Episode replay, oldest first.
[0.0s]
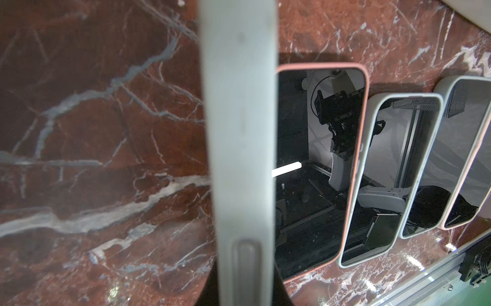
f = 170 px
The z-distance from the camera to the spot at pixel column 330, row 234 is 14 cm.
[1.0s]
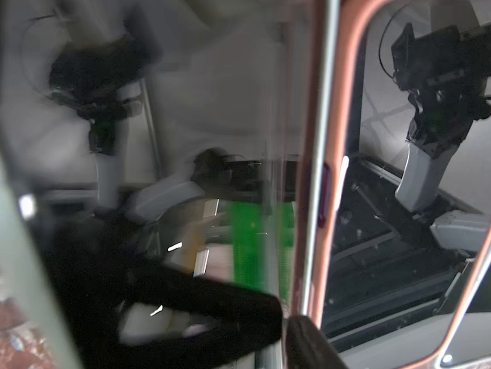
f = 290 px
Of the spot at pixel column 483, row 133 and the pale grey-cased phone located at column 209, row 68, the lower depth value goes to the pale grey-cased phone located at column 209, row 68.
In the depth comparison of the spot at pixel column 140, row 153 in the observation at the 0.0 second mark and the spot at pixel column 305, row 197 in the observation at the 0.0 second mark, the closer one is the spot at pixel column 140, row 153 in the observation at the 0.0 second mark.
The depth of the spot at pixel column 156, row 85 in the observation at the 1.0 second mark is 7 cm.
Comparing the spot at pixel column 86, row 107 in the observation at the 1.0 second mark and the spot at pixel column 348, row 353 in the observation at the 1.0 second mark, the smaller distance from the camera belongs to the spot at pixel column 86, row 107 in the observation at the 1.0 second mark.
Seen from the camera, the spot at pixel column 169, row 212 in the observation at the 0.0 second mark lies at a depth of 10 cm.
